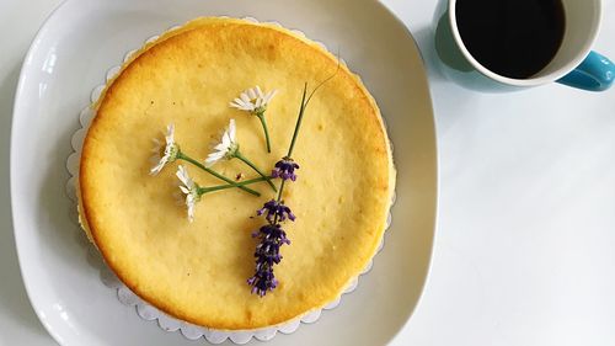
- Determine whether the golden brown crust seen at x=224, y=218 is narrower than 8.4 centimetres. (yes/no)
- No
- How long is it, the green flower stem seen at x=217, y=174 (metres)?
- 0.056 metres
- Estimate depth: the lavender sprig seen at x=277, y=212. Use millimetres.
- 673 millimetres
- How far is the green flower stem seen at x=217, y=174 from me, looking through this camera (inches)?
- 26.7 inches
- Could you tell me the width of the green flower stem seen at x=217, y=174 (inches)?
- 0.1 inches
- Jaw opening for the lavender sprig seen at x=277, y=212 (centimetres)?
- 2.1 centimetres
